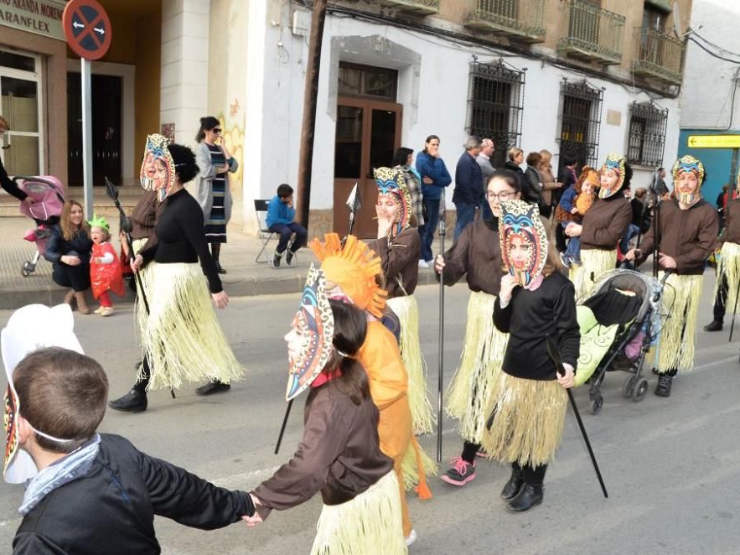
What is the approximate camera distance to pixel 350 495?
8.08ft

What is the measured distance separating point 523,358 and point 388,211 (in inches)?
52.5

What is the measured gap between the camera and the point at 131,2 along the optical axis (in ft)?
48.1

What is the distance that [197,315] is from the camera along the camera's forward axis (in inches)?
199

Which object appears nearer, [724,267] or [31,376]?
[31,376]

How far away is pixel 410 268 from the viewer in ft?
14.6

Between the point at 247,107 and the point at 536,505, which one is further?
the point at 247,107

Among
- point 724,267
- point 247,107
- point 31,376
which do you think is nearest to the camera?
point 31,376

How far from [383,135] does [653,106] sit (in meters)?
10.3

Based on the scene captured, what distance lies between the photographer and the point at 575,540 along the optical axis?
3509mm

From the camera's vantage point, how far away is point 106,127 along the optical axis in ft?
54.4

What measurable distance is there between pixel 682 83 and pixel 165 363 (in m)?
21.0

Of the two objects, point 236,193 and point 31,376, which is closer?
point 31,376

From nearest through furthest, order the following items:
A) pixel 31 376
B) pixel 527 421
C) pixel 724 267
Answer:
1. pixel 31 376
2. pixel 527 421
3. pixel 724 267

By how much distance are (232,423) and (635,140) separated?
18.5 metres

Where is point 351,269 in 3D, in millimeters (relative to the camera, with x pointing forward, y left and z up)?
(2849, 76, 33)

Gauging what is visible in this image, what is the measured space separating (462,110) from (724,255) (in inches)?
313

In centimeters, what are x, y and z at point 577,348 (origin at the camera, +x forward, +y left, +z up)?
(357, -109, -37)

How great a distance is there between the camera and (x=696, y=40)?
80.9ft

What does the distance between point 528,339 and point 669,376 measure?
2939 millimetres

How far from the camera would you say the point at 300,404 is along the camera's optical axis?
17.1ft

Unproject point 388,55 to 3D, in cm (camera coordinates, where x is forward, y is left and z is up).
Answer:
(1346, -37, 436)

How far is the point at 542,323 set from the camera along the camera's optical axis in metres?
3.63
